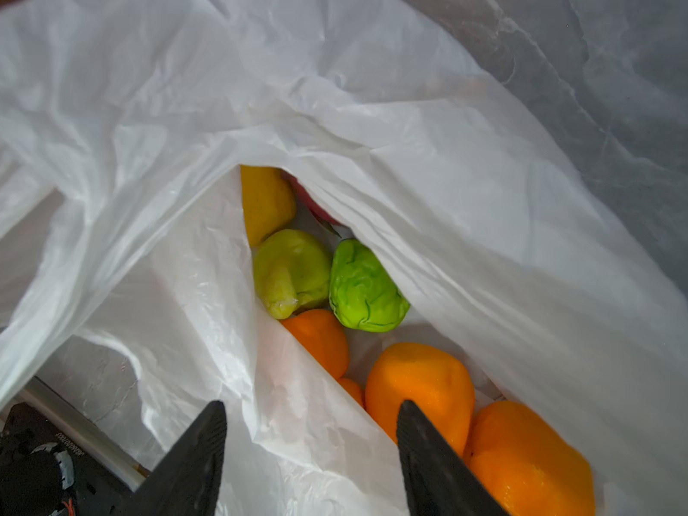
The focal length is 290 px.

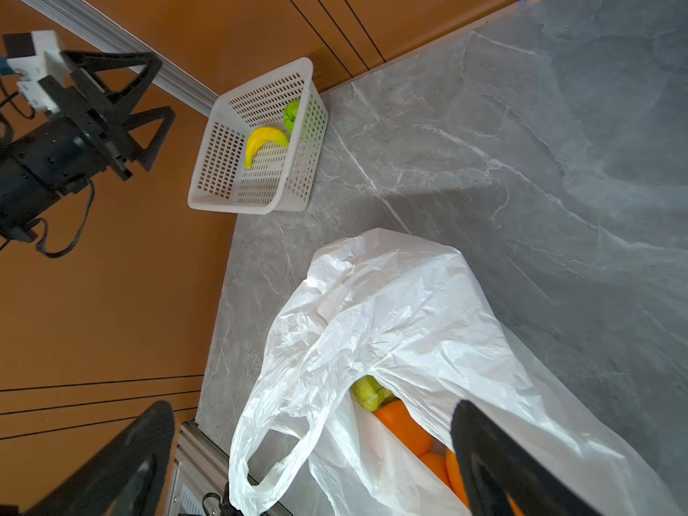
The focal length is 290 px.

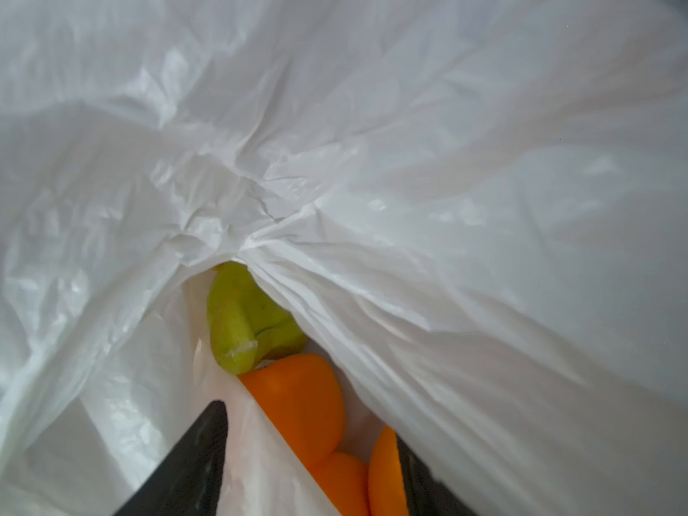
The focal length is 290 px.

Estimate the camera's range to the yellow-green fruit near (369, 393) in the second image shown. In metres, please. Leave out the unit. 0.325
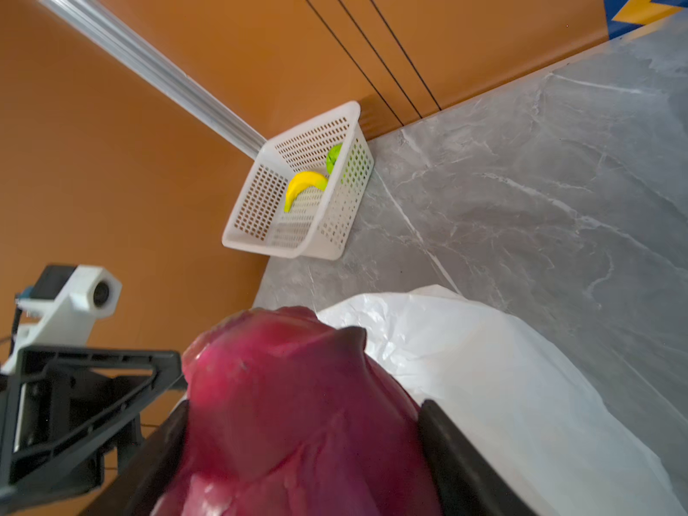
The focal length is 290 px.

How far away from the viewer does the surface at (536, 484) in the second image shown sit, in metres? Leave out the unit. 0.067
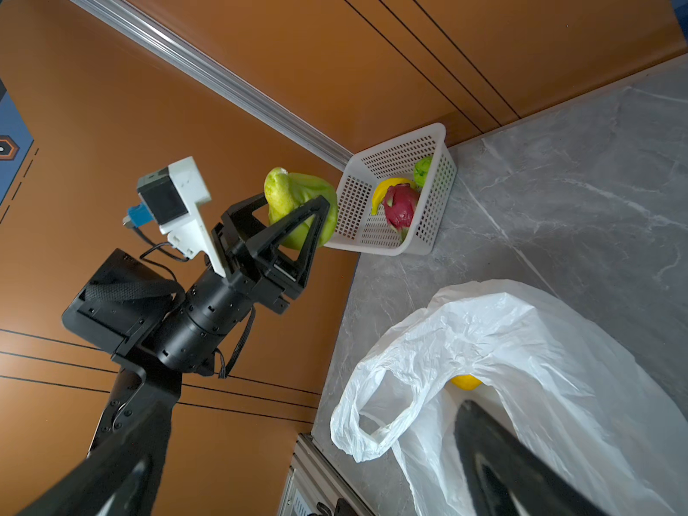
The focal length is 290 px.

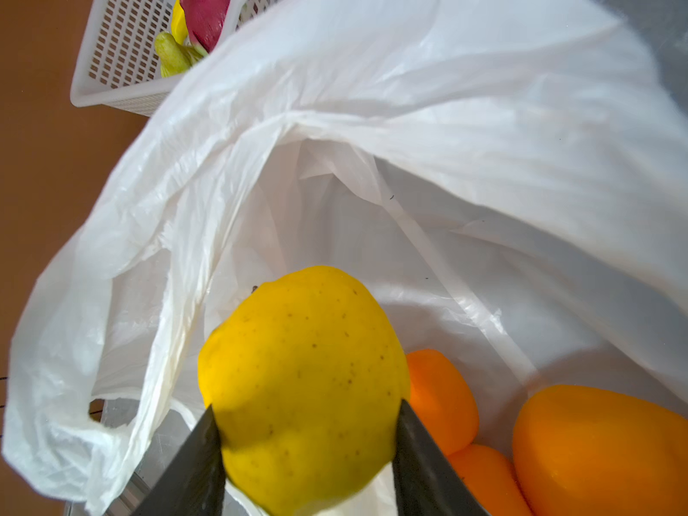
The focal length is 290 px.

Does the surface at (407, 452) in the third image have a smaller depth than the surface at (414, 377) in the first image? Yes.
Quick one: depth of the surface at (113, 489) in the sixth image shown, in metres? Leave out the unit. 0.119
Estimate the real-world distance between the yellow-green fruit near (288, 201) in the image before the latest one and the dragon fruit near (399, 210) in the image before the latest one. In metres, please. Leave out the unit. 0.425
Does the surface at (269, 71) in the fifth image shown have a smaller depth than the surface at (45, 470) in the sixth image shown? No.
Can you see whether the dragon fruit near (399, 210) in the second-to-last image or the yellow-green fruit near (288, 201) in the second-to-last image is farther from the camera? dragon fruit
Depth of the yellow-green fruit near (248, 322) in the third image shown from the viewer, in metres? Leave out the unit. 0.146
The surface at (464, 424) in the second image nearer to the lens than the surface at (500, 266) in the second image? Yes.
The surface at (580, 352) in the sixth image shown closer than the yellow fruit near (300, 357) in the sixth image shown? No.
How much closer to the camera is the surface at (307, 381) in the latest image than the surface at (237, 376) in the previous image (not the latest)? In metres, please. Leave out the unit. 0.616
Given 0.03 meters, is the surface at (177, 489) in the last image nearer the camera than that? No.
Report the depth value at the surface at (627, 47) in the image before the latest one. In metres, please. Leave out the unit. 0.446
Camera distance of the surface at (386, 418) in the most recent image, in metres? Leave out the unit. 0.081
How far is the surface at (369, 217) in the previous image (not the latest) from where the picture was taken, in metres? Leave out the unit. 0.845
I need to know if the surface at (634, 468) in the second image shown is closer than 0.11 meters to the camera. No.
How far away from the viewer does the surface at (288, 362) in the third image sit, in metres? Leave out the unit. 0.158
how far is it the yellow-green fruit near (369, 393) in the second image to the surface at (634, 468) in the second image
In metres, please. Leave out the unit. 0.200
